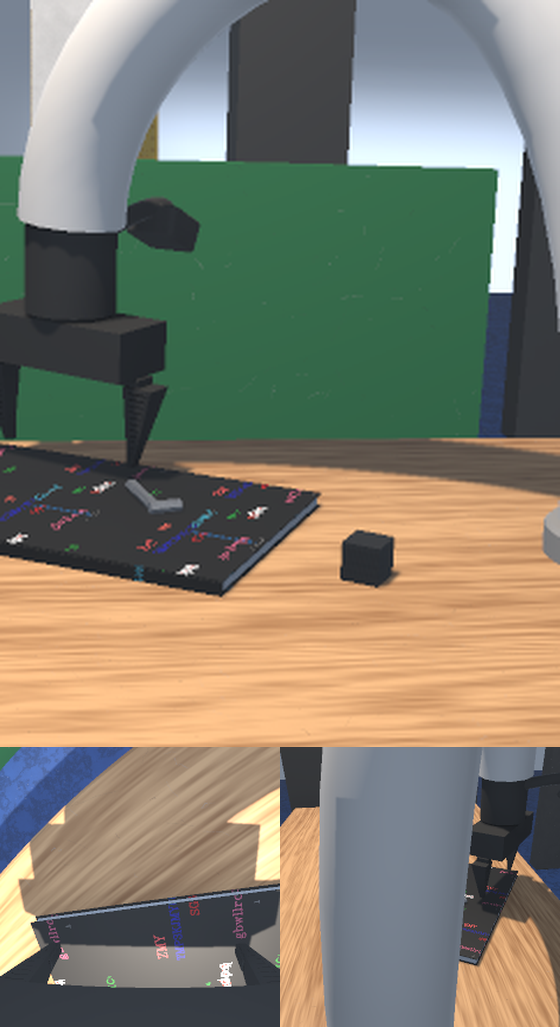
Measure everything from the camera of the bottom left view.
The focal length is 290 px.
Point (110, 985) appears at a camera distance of 184mm.
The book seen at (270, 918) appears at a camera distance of 157mm.
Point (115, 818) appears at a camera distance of 154mm.
